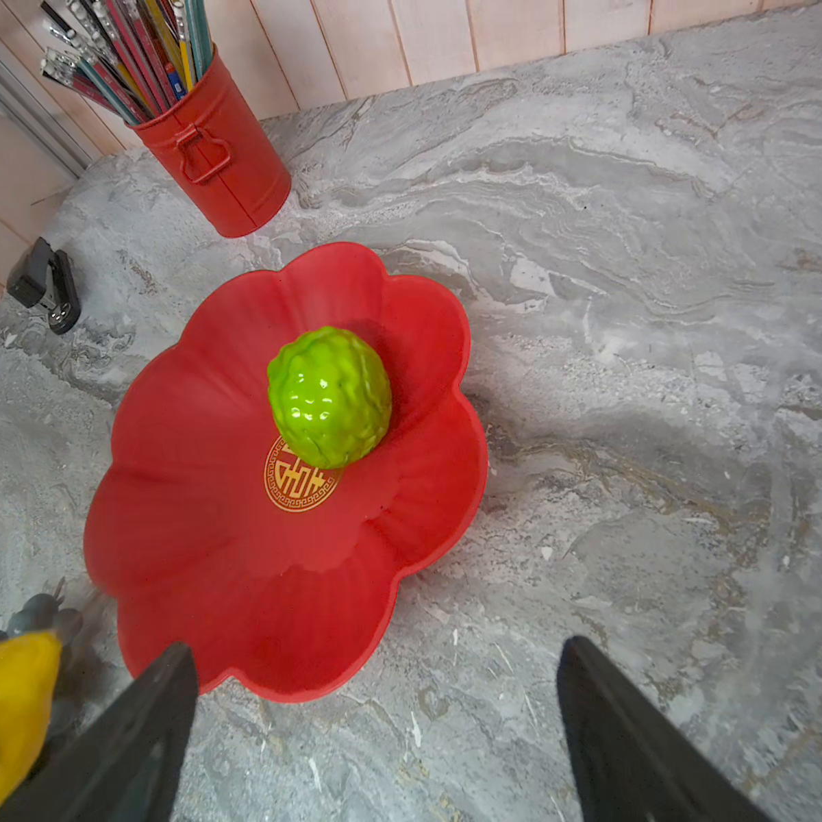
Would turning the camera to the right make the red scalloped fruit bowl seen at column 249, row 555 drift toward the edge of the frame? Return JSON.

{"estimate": "yes"}

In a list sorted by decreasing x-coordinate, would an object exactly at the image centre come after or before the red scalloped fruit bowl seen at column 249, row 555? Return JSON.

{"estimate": "before"}

